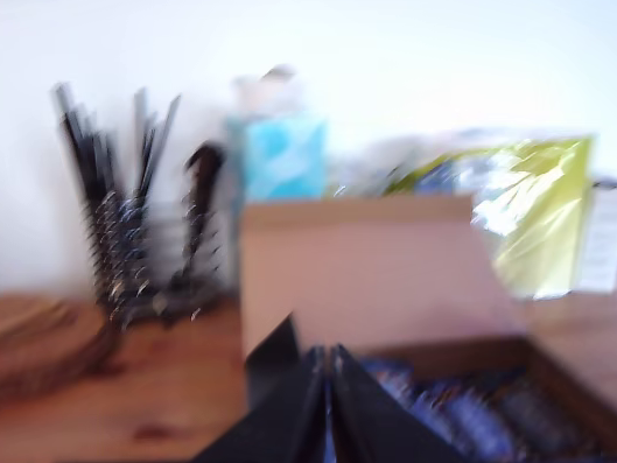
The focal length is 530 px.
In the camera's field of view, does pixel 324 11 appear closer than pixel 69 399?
No

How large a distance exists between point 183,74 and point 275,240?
0.28 m

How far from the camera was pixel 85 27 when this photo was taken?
2.004ft

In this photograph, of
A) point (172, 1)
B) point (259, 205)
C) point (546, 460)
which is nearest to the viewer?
point (546, 460)

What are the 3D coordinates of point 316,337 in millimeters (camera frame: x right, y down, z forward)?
(7, 86, 422)

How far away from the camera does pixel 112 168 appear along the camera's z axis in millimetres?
634

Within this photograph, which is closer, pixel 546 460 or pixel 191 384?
pixel 546 460

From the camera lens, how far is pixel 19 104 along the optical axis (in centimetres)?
62.1

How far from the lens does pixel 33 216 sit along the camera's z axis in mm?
664

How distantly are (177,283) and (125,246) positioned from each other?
88mm

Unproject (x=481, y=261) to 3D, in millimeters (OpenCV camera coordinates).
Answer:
(162, 29, 495)

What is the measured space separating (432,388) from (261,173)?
11.94 inches

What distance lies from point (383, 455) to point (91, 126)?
2.104 ft

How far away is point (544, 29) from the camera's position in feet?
2.37

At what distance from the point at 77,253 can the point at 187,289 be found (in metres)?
0.15

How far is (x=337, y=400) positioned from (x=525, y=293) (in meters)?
0.69

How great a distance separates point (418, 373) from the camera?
0.43m

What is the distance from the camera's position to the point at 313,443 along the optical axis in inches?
4.03

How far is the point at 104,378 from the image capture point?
0.57m

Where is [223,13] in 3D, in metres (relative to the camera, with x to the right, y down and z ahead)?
(-0.101, -0.257, 0.635)

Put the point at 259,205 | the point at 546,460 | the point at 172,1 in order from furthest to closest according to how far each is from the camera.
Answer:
the point at 172,1 → the point at 259,205 → the point at 546,460

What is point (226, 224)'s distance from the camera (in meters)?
0.71

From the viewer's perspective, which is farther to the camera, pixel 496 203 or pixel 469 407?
pixel 496 203
